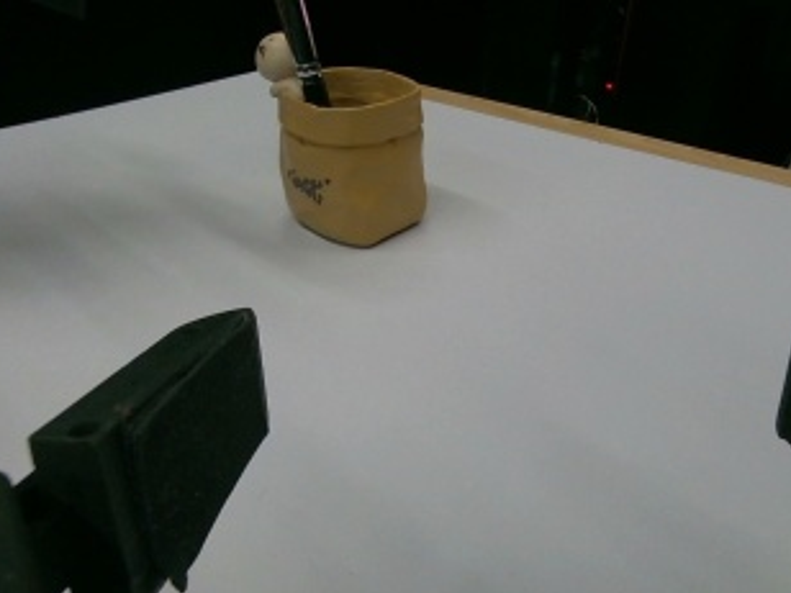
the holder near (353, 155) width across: 7.7 cm
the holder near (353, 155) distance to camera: 27.7 cm
